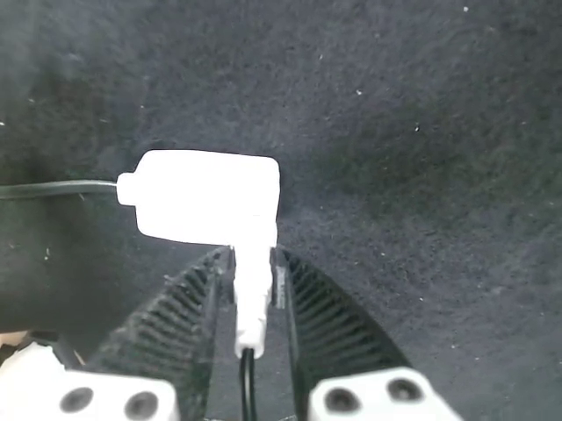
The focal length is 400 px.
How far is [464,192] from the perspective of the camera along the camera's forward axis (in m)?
0.15

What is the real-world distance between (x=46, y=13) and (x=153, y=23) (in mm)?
31

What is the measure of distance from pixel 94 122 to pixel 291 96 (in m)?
0.07

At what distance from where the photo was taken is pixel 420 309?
0.622ft

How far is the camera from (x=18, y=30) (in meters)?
0.12

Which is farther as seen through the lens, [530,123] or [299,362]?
[530,123]

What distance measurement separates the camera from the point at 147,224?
14.7 centimetres

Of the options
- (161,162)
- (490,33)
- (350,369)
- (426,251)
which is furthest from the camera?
(426,251)

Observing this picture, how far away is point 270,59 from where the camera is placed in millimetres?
126

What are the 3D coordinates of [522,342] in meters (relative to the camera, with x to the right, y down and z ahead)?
(0.124, 0.070, 0.202)

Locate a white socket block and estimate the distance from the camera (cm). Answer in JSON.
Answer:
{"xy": [206, 196], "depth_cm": 13.7}

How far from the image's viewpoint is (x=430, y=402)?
74 millimetres

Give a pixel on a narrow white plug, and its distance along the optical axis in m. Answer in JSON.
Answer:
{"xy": [252, 294], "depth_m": 0.121}

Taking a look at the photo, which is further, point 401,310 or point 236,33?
point 401,310

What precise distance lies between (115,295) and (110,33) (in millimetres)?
119

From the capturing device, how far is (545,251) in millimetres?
168

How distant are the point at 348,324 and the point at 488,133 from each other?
0.09 metres

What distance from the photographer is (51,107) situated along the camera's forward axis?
0.14 meters

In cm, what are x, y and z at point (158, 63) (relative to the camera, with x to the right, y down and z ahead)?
(-3.7, -4.5, 12.7)
